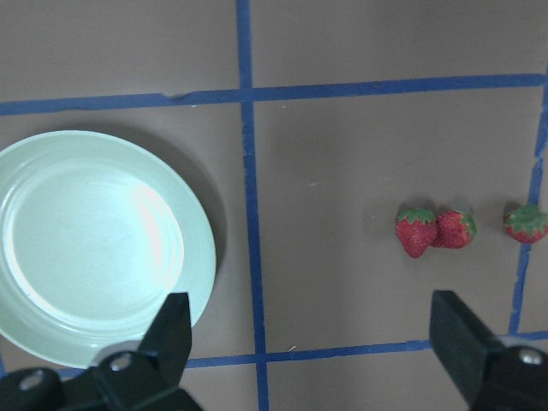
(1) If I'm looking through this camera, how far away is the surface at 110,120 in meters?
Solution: 0.306
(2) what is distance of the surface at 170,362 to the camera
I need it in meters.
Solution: 0.120
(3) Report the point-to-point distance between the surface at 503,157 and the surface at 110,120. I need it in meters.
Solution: 0.316
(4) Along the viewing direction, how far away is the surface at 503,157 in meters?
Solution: 0.329
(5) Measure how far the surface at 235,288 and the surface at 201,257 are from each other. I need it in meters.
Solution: 0.049
